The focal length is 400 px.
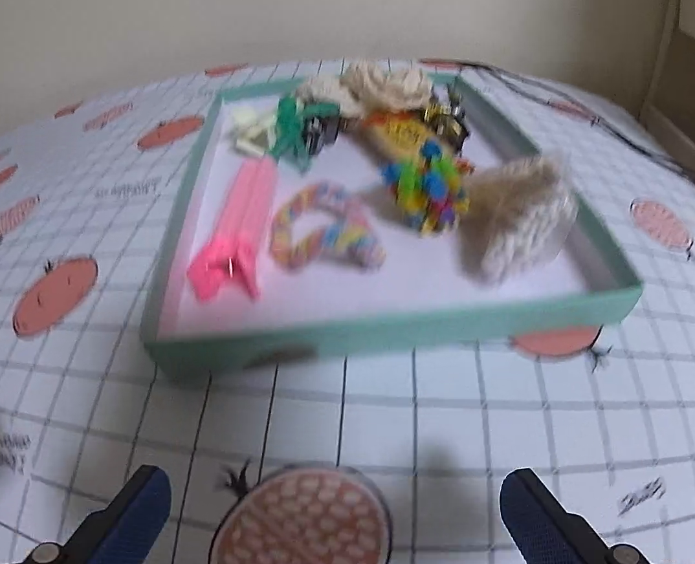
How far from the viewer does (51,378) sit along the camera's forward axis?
0.16m

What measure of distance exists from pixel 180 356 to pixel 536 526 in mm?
138

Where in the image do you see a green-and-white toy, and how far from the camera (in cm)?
(283,126), 25.9 cm

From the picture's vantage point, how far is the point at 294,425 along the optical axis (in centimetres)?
14.8

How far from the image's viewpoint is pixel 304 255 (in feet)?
0.57

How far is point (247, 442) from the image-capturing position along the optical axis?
0.467 ft

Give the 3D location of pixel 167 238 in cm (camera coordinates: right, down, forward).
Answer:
(-8.8, -2.4, 18.2)

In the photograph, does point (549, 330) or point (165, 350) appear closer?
point (165, 350)

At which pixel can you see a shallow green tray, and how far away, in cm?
(389, 332), 15.5 cm

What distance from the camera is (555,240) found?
17.6 centimetres

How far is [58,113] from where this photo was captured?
0.51 metres

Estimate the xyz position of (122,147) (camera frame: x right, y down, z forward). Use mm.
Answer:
(-225, -149, 347)

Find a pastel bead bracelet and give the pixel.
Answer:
(326, 229)

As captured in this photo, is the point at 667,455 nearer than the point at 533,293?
Yes

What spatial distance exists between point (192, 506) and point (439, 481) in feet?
0.31

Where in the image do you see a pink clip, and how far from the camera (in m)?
[233,234], 0.188 m

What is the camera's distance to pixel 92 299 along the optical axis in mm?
201

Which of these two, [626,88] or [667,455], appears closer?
[667,455]

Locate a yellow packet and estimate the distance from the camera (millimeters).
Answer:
(397, 134), 253 millimeters

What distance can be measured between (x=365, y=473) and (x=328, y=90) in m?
0.26

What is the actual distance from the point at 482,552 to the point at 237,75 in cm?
54.8

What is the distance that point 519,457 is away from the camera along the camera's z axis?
0.14 m
